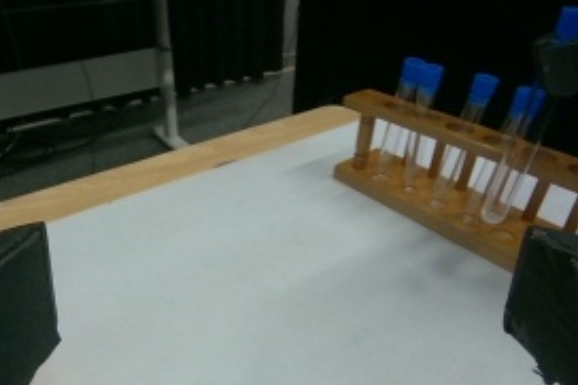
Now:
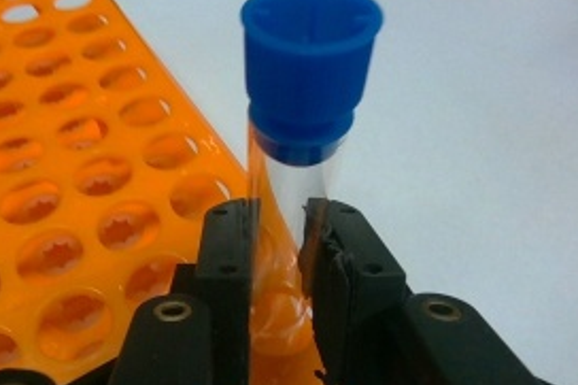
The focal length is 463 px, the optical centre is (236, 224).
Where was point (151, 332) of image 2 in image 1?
on the gripper
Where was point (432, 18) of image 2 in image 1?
[304, 296]
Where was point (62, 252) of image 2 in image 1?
out of view
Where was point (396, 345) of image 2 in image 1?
on the gripper
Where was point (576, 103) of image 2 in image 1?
out of view
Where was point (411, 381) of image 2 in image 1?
on the gripper
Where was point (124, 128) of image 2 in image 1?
out of view
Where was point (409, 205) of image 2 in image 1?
out of view
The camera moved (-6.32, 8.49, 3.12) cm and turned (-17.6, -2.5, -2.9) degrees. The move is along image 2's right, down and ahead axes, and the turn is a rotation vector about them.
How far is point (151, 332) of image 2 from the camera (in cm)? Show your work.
Same point in image 1: it moves with the camera, so can't triangulate
Depth by eye ≈ 6.7 cm
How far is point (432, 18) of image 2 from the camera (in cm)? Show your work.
Same point in image 1: (304, 296)
Lens distortion: small
Without the rotation = (304, 296) rotated by (17.6, 2.5, 2.9) degrees = (325, 157)
Shift in y = 157 - 18 = 139 px
Pixels from centre = 157 - 224 = -67 px
Depth = (focal length · move down - pixels from centre · move ahead) / shift = (463 · 8.49 - (-67) · 3.12) / 139 = (3930.87 - (-209.04)) / 139 = 4139.91 / 139 = 29.8 cm
